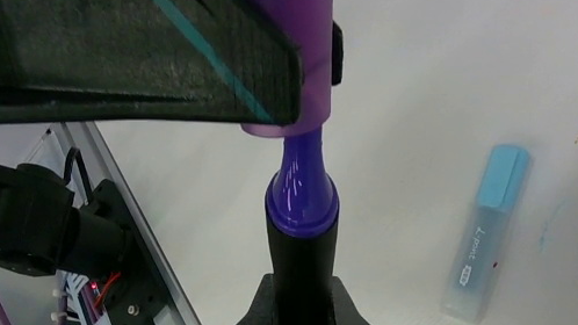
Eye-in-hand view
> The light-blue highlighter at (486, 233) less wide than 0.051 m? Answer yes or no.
Yes
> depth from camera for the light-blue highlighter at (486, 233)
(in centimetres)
About 28.4 cm.
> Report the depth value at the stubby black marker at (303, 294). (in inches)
It's roughly 4.4 in from the lens.
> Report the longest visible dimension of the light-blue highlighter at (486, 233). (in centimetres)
About 11.5 cm, I think.
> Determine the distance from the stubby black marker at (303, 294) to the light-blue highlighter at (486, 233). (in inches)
It comes to 8.1 in.
